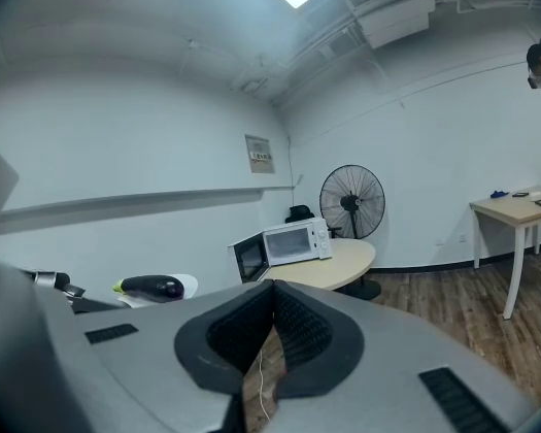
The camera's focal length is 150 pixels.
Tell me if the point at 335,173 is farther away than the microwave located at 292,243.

yes

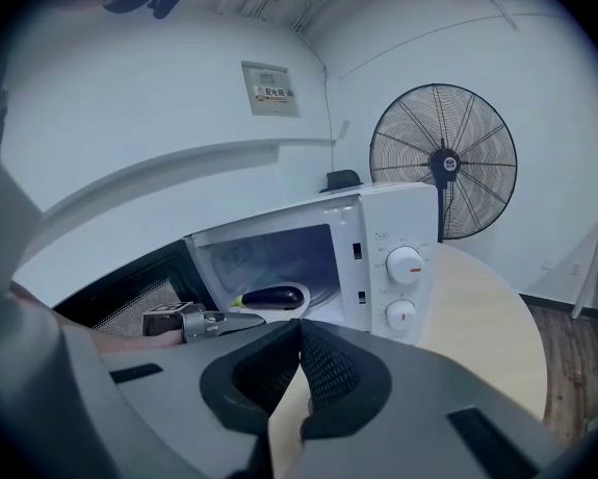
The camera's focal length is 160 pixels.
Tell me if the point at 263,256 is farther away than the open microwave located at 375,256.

yes

